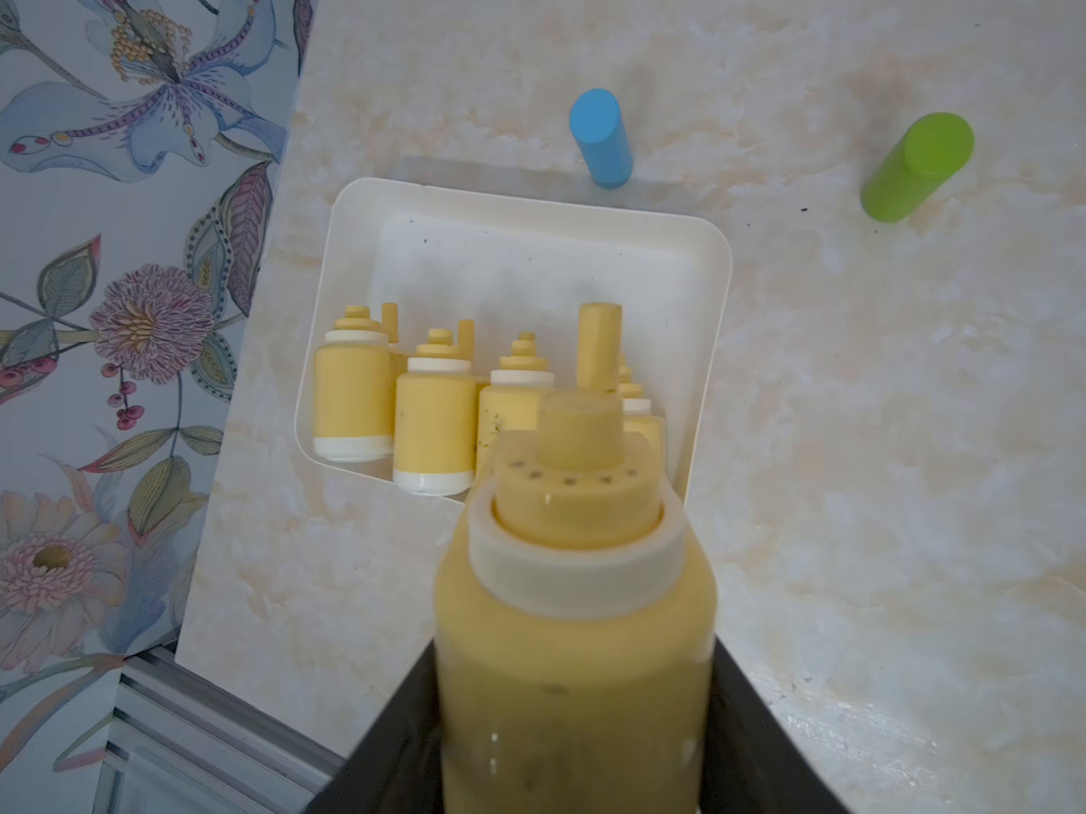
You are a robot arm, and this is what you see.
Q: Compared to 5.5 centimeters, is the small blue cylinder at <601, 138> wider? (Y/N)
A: N
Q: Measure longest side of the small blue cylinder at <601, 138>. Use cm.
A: 6 centimeters
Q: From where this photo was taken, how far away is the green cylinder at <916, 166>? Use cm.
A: 22 centimeters
